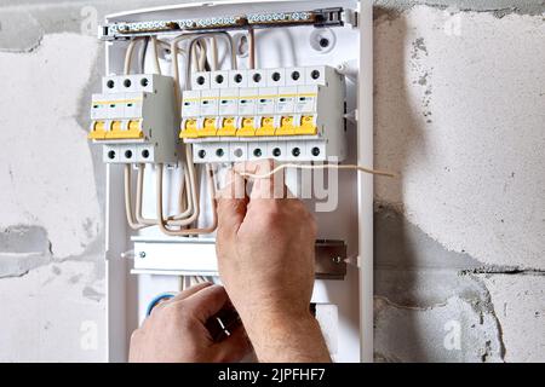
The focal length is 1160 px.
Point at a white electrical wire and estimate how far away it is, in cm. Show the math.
Pixel: (315, 167)
Edges: (236, 172), (393, 173)
Size in pixels = √((393 - 236)² + (173 - 172)²) = 157 px
True size ≈ 13.8 cm
Depth = focal length · true size / size in pixels = 1160 · 13.8 / 157 = 102.0 cm
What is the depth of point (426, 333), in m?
1.101
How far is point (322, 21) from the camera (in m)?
1.055
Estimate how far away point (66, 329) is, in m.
1.221
